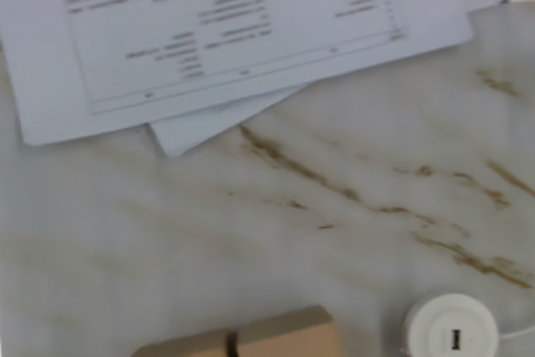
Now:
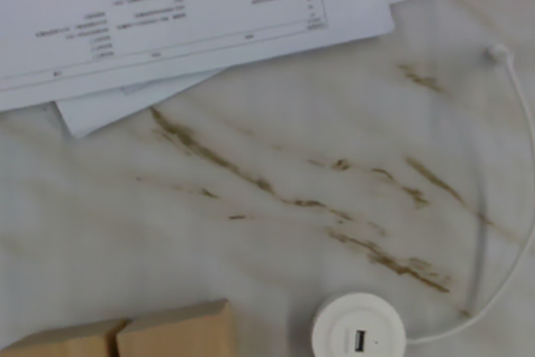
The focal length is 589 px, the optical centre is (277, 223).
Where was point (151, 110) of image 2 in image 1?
[239, 127]
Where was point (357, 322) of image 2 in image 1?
[452, 322]
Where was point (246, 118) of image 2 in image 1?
[332, 130]
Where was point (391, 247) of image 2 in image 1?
[475, 248]
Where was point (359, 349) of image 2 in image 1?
[455, 348]
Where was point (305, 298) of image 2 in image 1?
[396, 301]
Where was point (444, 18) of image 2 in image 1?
[518, 25]
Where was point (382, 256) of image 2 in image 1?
[467, 257]
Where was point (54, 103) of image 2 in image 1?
[147, 125]
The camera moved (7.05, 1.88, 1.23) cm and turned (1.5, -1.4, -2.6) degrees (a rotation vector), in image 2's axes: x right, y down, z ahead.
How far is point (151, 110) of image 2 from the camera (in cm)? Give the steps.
In image 1: (239, 127)
Lens distortion: small
With the camera's turn undone = (239, 127) rotated by (-1.5, 1.4, 2.6) degrees = (258, 142)
Shift in x = 258 - 151 = 107 px
Pixels from centre = 258 - 277 = -19 px
Depth = (focal length · move right - pixels from centre · move ahead) / shift = (589 · 7.05 - (-19) · 1.23) / 107 = (4152.45 - (-23.37)) / 107 = 4175.82 / 107 = 39.0 cm
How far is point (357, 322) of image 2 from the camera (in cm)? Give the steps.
In image 1: (452, 322)
Lens distortion: small
With the camera's turn undone = (452, 322) rotated by (-1.5, 1.4, 2.6) degrees = (464, 347)
Shift in x = 464 - 357 = 107 px
Pixels from centre = 464 - 277 = 187 px
Depth = (focal length · move right - pixels from centre · move ahead) / shift = (589 · 7.05 - 187 · 1.23) / 107 = (4152.45 - 230.01) / 107 = 3922.44 / 107 = 36.7 cm
